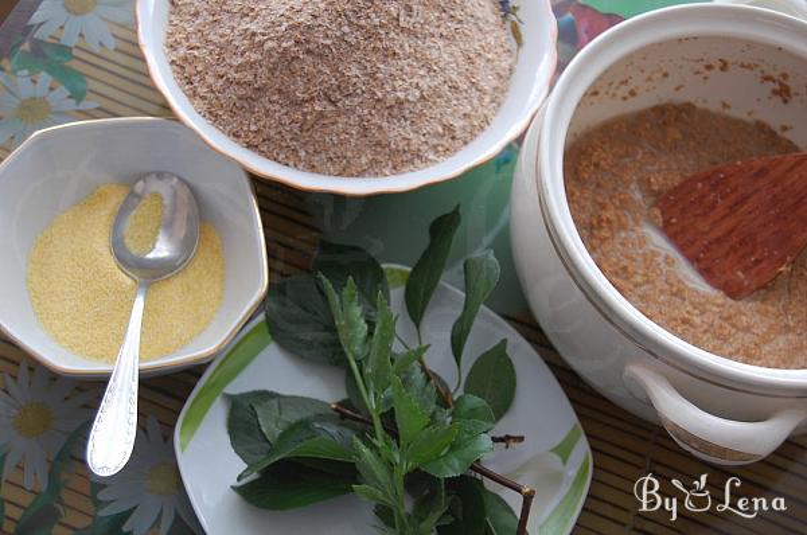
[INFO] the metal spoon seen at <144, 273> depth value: 76.5 centimeters
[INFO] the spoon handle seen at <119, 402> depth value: 71.2 centimeters
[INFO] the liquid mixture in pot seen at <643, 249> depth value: 76.0 centimeters
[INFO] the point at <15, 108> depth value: 81.0 centimeters
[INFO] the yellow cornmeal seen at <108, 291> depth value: 76.3 centimeters
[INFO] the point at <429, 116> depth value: 78.1 centimeters
